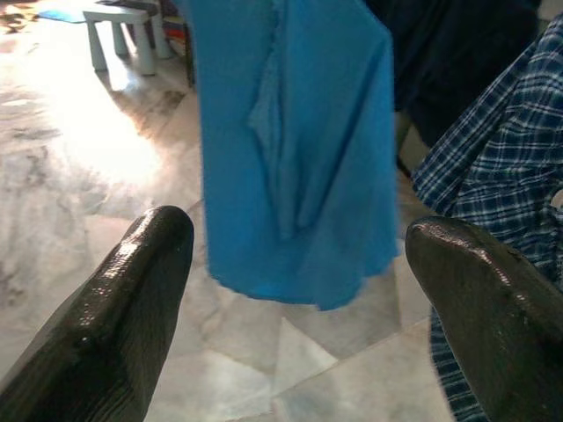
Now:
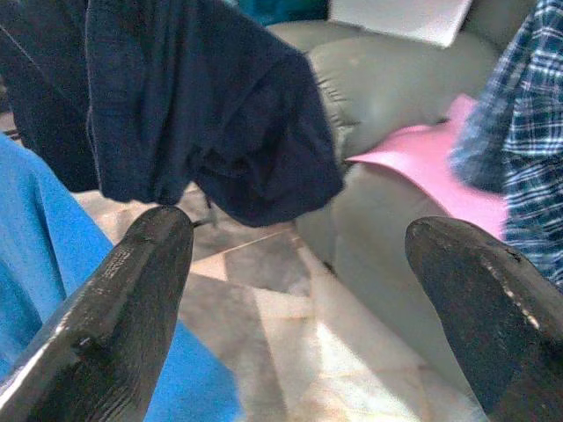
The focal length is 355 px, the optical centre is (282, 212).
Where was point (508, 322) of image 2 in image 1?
on the gripper
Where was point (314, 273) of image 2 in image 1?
hidden
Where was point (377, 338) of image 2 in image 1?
hidden
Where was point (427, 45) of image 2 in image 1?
out of view
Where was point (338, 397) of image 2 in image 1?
hidden
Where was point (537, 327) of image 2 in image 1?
on the gripper
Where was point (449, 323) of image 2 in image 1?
on the gripper
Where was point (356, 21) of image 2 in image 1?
out of view
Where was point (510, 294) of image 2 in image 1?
on the gripper
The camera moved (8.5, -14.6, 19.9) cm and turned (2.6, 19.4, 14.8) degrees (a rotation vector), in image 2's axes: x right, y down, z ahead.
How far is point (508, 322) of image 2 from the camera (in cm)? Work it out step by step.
Match in image 1: it moves with the camera, so can't triangulate
Depth ≈ 6.3 cm
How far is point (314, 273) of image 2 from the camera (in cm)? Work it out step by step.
Match in image 1: hidden, so can't triangulate
Depth ≈ 105.3 cm
